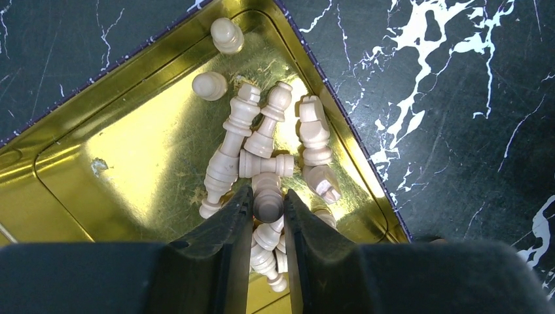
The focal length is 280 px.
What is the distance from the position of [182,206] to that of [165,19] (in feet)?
0.360

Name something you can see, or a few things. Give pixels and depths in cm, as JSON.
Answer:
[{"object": "gold tin", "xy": [131, 164], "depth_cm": 17.1}]

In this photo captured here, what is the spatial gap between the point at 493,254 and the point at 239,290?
0.208 ft

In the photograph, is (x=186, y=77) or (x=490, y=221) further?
(x=490, y=221)

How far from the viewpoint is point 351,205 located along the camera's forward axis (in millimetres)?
184

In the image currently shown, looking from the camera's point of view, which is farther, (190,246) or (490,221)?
(490,221)

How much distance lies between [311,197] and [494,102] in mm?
130

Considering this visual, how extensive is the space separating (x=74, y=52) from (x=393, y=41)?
0.183 metres

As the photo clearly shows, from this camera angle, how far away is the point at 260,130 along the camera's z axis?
15.8cm

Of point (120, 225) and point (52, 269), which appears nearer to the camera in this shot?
point (52, 269)

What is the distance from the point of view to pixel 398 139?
179mm

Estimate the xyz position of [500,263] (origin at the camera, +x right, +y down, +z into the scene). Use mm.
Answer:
(26, 12, 32)

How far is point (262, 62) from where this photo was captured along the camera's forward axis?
160 millimetres

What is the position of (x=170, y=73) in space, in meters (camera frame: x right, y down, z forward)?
(-0.057, -0.048, 0.158)

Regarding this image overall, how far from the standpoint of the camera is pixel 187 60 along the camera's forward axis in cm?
15.7

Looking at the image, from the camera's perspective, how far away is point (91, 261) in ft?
0.104

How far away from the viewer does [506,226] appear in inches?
7.83

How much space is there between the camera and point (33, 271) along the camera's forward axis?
31mm
